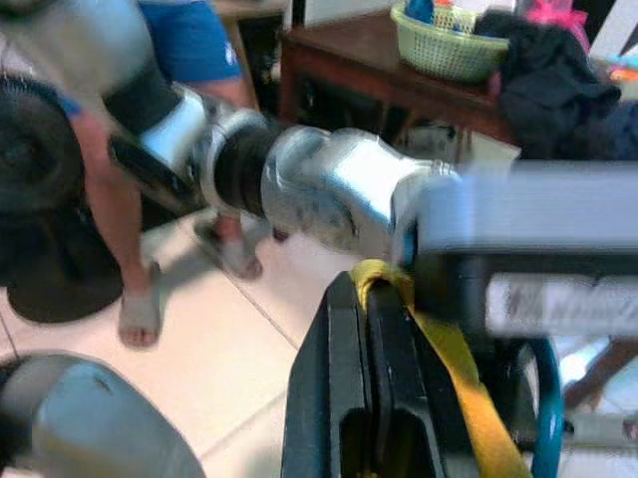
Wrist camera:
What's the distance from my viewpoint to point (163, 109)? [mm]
260 mm

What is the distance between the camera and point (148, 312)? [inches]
38.3 in

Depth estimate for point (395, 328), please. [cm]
7.6 cm

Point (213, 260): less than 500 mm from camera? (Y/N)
N

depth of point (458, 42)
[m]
0.702 m

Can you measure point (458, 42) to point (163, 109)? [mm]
617 mm

